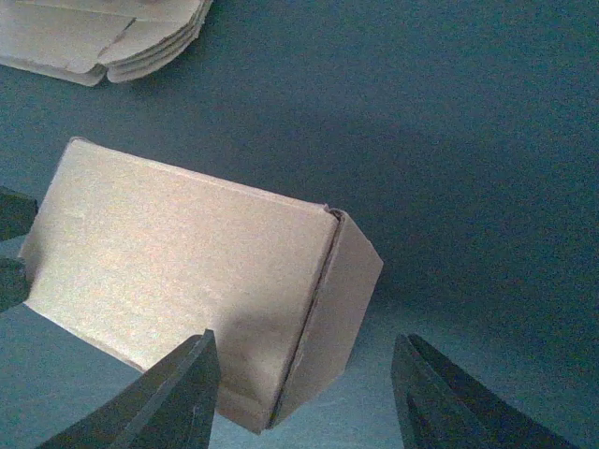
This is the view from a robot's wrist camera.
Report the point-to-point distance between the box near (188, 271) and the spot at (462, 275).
0.135 metres

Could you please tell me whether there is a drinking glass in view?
No, there isn't.

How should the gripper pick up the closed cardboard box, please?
Grip opposite sides gently, without crushing it.

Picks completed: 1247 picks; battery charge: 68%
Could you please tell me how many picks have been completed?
1247 picks

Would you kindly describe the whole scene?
A plain, light brown cardboard box lies at an angle on a dark blue-green surface. Dark gripper fingers reach in from the bottom and left edges. Part of another light brown, cardboard-like item with layered edges is visible at the top left.

